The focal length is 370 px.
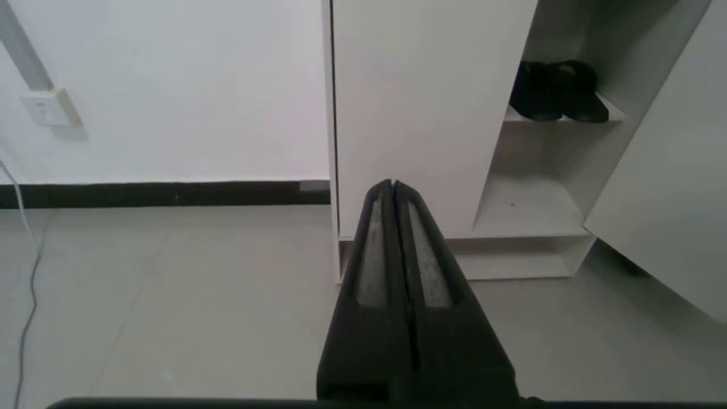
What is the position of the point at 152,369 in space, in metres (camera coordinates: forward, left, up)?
(0.597, 0.339, -0.260)

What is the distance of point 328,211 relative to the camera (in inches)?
33.78

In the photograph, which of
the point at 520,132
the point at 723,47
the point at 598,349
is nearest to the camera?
the point at 723,47

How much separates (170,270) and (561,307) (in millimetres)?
764

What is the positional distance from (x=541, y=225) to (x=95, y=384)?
0.790 m

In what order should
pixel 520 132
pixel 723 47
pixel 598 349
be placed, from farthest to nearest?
pixel 520 132
pixel 598 349
pixel 723 47

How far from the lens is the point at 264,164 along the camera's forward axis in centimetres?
81.2

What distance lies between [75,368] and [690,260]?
95.4 cm

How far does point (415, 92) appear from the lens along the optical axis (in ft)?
1.506

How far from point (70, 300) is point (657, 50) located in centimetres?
105.3

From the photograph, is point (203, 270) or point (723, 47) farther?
point (203, 270)

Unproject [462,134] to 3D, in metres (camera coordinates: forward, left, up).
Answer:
(0.507, -0.138, 0.103)

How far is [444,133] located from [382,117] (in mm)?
91

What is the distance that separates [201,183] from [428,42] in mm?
611

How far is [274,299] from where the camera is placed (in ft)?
2.285

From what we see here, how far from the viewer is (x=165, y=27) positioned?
627mm

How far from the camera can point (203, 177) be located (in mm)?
823

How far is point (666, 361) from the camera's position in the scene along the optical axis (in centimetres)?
62.3

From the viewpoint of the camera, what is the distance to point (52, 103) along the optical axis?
0.680 m

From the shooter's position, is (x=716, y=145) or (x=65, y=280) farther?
(x=65, y=280)

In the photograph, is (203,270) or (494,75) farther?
(203,270)

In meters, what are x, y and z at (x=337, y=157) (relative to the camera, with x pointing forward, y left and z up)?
(0.508, 0.033, 0.071)

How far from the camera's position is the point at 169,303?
686mm
